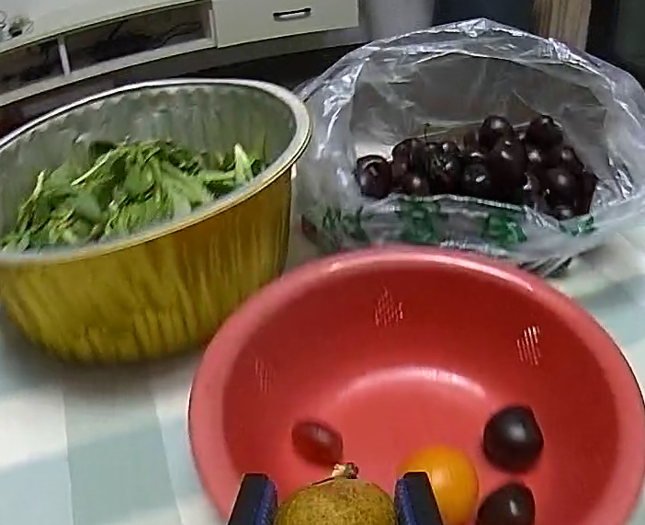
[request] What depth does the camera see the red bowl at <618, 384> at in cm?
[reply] 22.8 centimetres
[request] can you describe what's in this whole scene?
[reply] a table with a pale checked cloth holds a few containers of food, including a gold foil tub of leafy greens, a clear plastic bag of dark round fruit and a red bowl with a few loose pieces in it. a gripper at the bottom is holding a round yellowish-brown fruit with a short stem. there's a light-coloured cabinet in the background.
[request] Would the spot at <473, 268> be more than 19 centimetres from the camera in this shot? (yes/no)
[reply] yes
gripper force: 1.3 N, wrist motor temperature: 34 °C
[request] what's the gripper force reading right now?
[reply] 1.3 N
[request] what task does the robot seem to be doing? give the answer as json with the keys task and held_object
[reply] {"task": "picking up fruit from or placing it into the red bowl", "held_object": "round yellowish-brown fruit with a stem"}
